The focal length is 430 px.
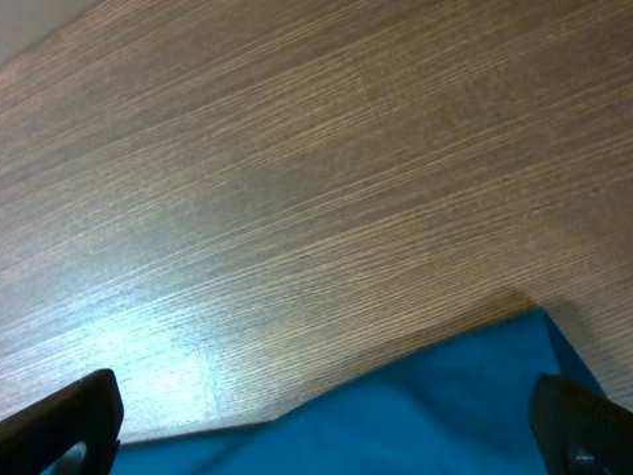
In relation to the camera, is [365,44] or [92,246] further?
[92,246]

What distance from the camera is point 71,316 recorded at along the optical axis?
1.084 ft

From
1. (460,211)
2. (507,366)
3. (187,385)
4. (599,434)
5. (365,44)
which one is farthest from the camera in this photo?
(187,385)

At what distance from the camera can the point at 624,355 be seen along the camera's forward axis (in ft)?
0.73

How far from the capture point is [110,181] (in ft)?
1.08

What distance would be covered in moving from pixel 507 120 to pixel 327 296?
15.3cm

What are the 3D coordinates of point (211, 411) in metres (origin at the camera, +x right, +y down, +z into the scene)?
(-0.071, 0.117, 0.292)

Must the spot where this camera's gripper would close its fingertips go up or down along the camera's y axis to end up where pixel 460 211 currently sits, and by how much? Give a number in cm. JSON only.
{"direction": "up", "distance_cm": 5.0}

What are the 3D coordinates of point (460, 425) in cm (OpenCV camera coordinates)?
(8.1, 10.5, 23.4)

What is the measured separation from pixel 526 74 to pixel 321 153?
133 millimetres

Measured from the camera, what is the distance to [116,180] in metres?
0.33

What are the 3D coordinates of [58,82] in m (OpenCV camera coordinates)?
(-0.206, -0.124, 0.349)

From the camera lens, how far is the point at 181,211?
0.31m

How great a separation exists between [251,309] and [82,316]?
13.8 cm

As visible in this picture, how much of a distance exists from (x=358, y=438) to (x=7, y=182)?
13.33 inches

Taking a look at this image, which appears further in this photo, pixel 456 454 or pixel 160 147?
pixel 160 147

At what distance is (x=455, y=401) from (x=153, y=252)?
225 millimetres

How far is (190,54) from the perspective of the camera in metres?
0.32

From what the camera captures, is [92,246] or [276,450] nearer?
[276,450]

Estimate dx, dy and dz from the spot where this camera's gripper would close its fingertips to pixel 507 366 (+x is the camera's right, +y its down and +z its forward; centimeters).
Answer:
(10.2, 3.7, 13.7)

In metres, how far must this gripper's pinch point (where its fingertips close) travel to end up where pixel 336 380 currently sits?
0.18

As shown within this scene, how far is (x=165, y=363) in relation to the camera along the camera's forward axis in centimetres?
30.5

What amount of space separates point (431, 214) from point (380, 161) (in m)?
0.05

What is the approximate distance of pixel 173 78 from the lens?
318mm

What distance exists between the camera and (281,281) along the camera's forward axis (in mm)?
283

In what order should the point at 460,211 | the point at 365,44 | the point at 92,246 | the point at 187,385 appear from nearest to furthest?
the point at 460,211 < the point at 365,44 < the point at 187,385 < the point at 92,246

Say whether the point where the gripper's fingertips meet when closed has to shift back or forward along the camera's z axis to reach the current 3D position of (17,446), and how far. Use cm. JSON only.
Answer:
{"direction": "back", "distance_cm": 2.9}
